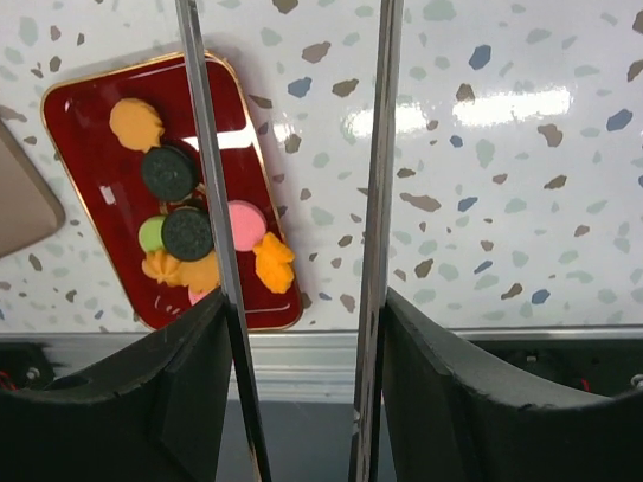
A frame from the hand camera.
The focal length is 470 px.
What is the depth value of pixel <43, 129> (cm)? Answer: 38.0 cm
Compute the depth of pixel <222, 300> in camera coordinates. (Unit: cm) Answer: 12.7 cm
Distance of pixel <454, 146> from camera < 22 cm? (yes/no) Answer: No
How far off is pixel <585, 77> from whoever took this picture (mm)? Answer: 297 mm
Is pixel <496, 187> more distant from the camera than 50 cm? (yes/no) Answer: No
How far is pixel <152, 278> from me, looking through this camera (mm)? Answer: 434 mm
